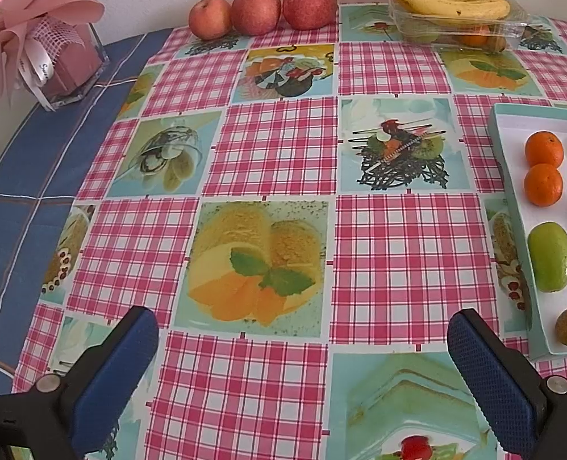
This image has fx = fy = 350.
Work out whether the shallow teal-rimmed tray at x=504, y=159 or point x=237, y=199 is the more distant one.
point x=237, y=199
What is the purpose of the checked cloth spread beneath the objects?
Covering and protecting a table.
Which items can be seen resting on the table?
Reddish round fruits, bananas and other fruit in a clear container, a tray holding orange and green fruits, and a pink item with a ribbon are visible.
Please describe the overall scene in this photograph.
The photograph shows a table covered with a pink-and-white checked tablecloth printed with food pictures, viewed from between two gripper fingers. Various fruits are arranged along the far edge and on the right side, some of them in containers. A pink decorative item with a ribbon stands at the upper left, beside a blue surface.
